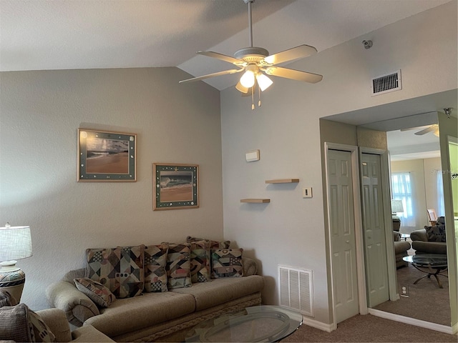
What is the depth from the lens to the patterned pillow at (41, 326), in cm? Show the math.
Edge pixels: (33, 311), (34, 341)
Physical span across the line of sight ≈ 17.3 cm
Span in the image = sqrt((34 - 33)^2 + (341 - 311)^2) = 30 px
Focal length ≈ 340 px
Depth = focal length * physical span / span in the image = 340 * 17.3 / 30 = 196.1 cm
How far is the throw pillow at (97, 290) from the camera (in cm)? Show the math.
Edge pixels: (76, 278), (110, 305)
Physical span across the line of sight ≈ 38.7 cm
Span in the image = sqrt((110 - 76)^2 + (305 - 278)^2) = 43 px
Depth = focal length * physical span / span in the image = 340 * 38.7 / 43 = 306.0 cm
